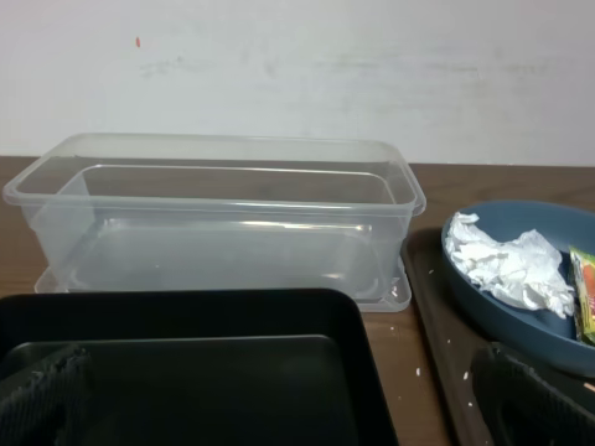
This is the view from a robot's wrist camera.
(1) Horizontal direction for moving the black tray at (233, 367) to the round dark-blue plate at (539, 333)? (left/right)
Solution: Right
(2) In this image, which way should the gripper move vertically to get closer to the black tray at (233, 367)? Answer up or down.
Solution: Down
